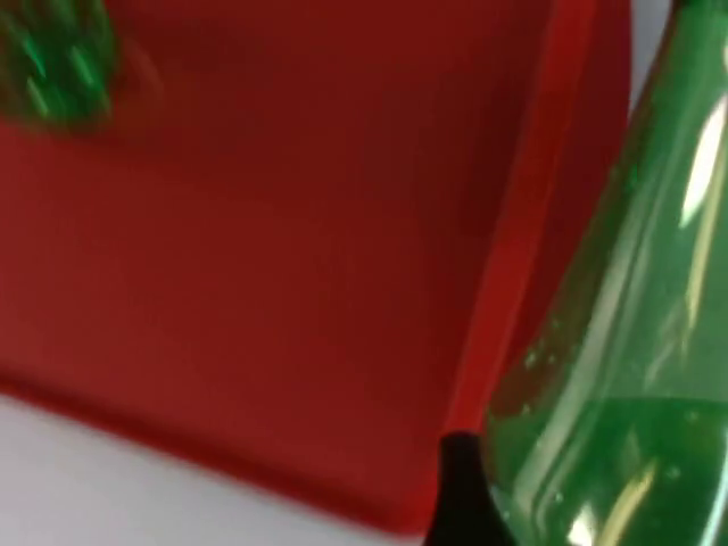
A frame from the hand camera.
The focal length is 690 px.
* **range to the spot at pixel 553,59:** 298 mm
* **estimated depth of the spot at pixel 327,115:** 305 mm
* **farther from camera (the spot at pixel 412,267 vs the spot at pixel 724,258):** the spot at pixel 412,267
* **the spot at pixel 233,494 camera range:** 286 mm
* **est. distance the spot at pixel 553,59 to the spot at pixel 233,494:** 227 mm
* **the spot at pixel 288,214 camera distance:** 300 mm
